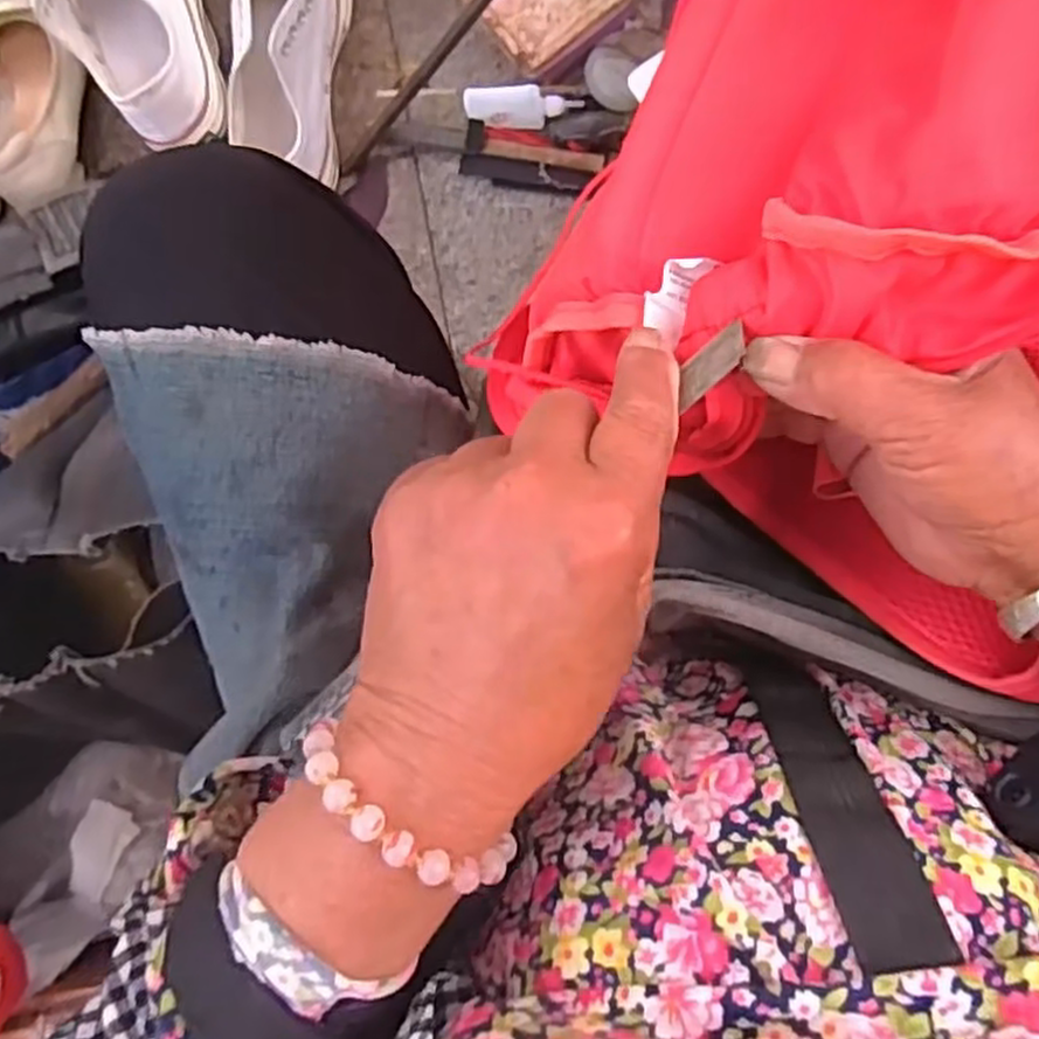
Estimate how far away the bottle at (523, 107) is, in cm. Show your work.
Opposite edges: (462, 106), (585, 106)
Physical size ~ 10.3 cm
Size in the image = 585 - 462 = 123 px
Focal length ~ 850 px
Depth = focal length * physical size / size in the image = 850 * 10.3 / 123 = 71.2 cm
